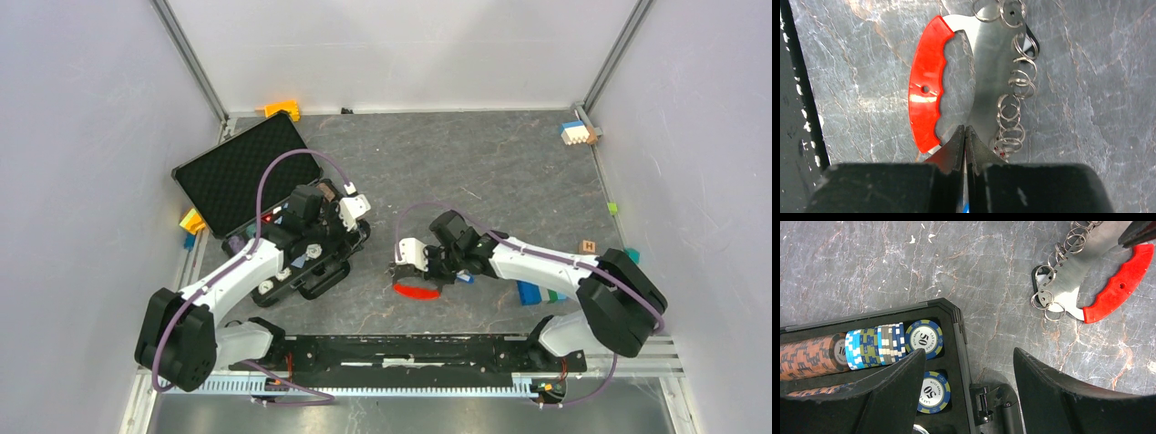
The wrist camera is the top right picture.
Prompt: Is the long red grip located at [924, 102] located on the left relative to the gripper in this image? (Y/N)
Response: Y.

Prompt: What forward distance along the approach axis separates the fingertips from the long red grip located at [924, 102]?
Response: 1.0 inches.

